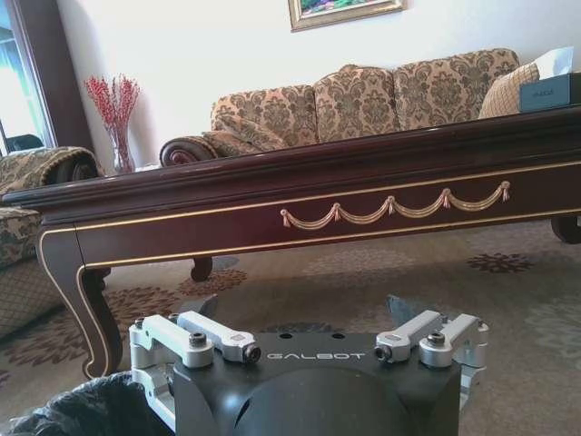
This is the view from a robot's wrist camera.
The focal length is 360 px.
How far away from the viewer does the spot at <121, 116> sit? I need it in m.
2.8
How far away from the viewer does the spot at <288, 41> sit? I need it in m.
2.6
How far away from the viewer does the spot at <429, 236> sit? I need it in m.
1.7
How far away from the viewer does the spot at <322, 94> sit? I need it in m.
2.4
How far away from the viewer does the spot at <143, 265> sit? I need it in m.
2.0
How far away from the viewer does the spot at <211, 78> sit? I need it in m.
2.8
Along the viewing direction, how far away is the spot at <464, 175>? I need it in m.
0.7
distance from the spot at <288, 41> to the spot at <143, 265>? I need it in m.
1.9
